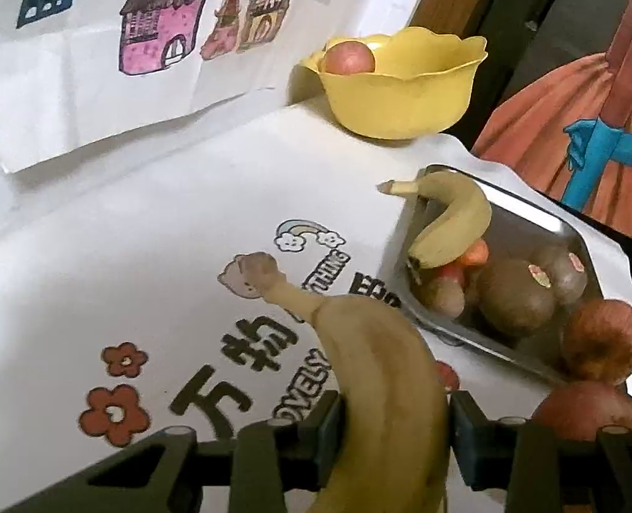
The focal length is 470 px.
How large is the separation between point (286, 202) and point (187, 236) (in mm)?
97

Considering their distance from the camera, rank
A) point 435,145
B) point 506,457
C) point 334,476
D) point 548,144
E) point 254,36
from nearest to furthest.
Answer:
1. point 506,457
2. point 334,476
3. point 254,36
4. point 435,145
5. point 548,144

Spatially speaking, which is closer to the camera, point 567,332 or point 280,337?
point 280,337

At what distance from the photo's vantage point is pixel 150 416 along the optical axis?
182mm

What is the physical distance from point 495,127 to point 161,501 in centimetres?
93.8

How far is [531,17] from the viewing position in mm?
732

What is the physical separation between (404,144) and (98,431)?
494 mm

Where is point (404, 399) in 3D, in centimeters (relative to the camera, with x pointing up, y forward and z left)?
(-4.2, 13.1, -2.5)

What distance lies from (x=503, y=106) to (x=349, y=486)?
0.886 meters

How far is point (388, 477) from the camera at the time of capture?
0.378 feet

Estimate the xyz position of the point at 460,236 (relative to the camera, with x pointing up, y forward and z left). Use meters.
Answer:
(0.015, 0.321, -0.102)

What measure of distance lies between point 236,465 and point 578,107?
0.970 m

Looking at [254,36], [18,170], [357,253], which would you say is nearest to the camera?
[18,170]

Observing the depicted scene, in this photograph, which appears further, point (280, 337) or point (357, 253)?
point (357, 253)

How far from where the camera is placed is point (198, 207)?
31.6cm

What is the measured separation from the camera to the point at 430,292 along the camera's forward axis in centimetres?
29.4

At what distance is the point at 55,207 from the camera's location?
26.0cm

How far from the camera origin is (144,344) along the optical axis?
0.692 ft

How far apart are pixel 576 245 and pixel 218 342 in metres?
0.420

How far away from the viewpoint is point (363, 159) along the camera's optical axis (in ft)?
1.584

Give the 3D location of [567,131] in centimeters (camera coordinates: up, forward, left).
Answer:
(26.9, 84.2, -50.6)

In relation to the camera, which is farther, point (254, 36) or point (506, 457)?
point (254, 36)

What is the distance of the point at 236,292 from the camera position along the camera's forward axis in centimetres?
26.2
